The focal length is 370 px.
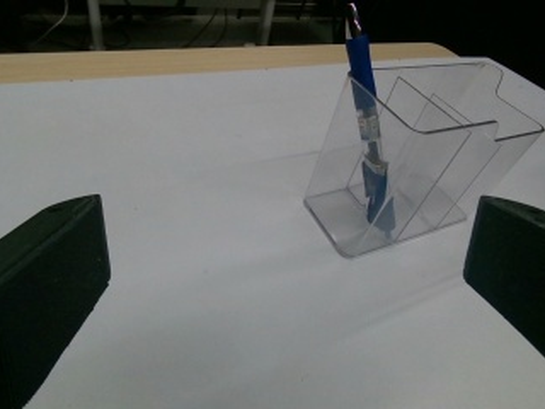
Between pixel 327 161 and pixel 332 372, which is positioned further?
pixel 327 161

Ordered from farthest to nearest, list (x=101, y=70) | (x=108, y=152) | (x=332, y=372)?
1. (x=101, y=70)
2. (x=108, y=152)
3. (x=332, y=372)

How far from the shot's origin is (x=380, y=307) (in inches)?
8.86

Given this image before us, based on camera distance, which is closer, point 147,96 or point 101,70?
point 147,96

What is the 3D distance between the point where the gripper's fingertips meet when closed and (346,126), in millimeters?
119

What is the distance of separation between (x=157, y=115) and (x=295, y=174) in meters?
0.130

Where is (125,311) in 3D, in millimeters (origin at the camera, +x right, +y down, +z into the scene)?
(-78, 56, 193)

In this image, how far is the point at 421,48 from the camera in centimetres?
60.3

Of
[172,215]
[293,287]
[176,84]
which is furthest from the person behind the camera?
[176,84]

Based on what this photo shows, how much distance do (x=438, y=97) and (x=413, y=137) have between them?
0.103 m

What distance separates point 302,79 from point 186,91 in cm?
13.3

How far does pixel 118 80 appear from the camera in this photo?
1.114 ft

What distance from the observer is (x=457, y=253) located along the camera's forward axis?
0.270m

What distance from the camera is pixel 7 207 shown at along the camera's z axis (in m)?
0.223

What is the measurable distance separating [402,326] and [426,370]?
2.6 cm

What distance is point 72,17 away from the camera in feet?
5.714

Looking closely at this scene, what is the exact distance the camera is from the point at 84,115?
0.297 m

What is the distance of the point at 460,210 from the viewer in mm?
271

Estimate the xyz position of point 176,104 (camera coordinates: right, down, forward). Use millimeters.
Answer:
(-87, -90, 332)

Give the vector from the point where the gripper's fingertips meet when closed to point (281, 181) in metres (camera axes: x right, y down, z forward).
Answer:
(0.000, -0.020, 0.175)

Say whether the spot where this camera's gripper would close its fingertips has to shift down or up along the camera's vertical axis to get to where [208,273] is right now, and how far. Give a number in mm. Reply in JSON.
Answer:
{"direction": "down", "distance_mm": 39}

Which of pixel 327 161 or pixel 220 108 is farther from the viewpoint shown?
pixel 220 108

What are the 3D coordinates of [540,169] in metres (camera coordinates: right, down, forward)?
(0.269, -0.035, 0.376)

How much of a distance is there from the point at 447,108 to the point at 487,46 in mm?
911

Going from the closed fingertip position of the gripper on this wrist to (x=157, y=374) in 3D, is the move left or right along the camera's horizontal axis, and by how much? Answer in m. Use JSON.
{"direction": "left", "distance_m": 0.062}

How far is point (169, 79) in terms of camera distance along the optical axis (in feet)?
1.181

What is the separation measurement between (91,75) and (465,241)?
1.243ft
